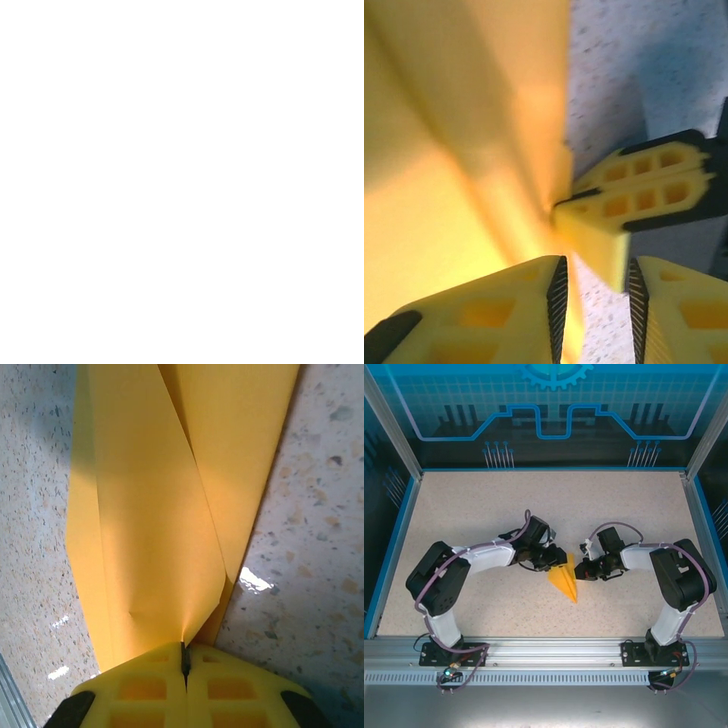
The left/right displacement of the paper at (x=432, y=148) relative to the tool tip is 2.0 inches left.
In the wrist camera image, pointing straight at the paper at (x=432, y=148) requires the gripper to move up.
